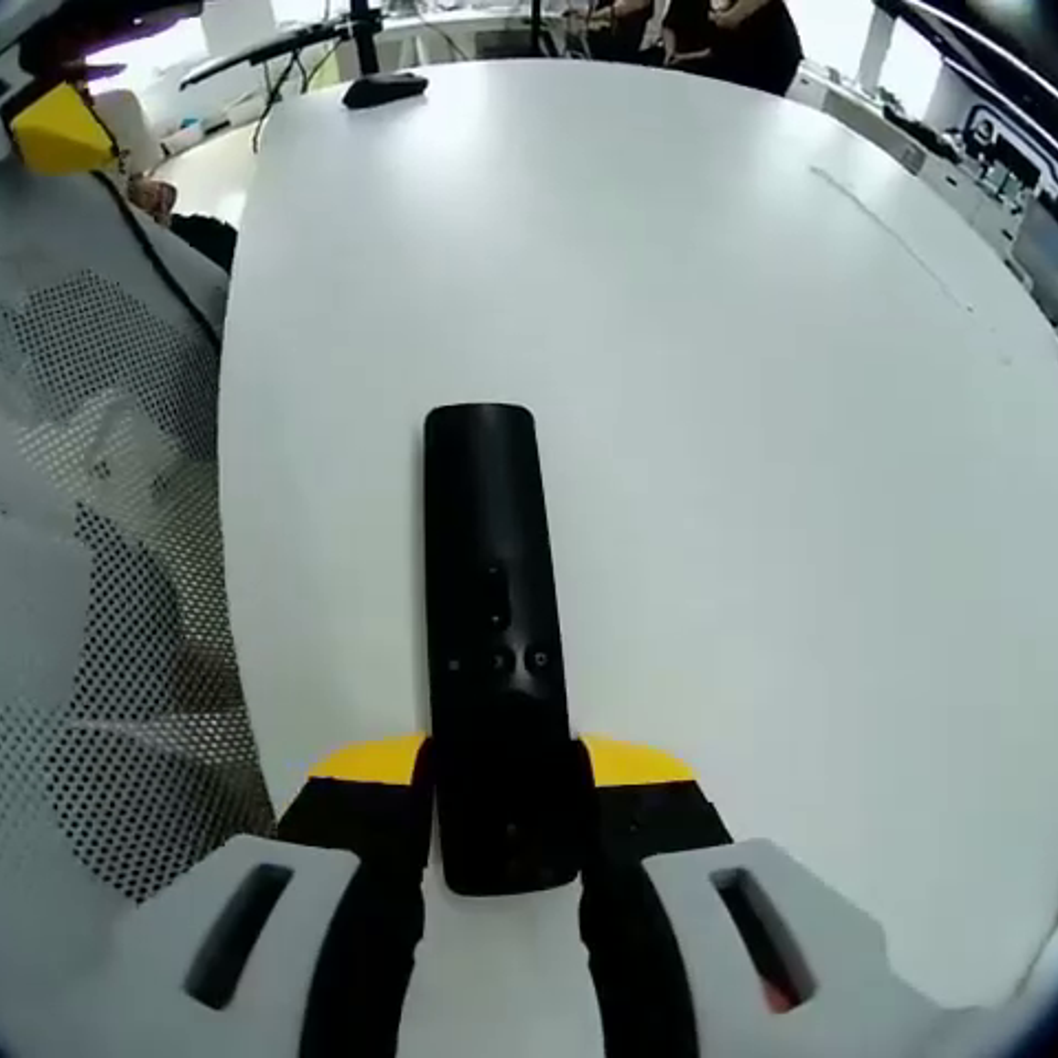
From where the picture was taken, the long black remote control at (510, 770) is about 109 millimeters away.
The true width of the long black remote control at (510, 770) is 36 millimeters.
